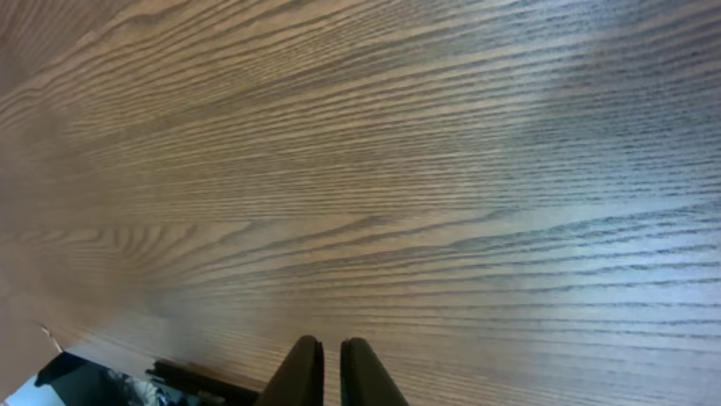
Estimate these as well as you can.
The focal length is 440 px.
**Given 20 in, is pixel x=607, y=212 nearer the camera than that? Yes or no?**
yes

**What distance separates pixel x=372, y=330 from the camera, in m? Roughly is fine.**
0.31 m

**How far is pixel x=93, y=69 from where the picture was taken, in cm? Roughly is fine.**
33 cm

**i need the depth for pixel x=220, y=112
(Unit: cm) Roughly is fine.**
28 cm

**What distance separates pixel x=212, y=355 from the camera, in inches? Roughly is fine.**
18 in

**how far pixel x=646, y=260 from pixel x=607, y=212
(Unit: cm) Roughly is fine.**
3 cm

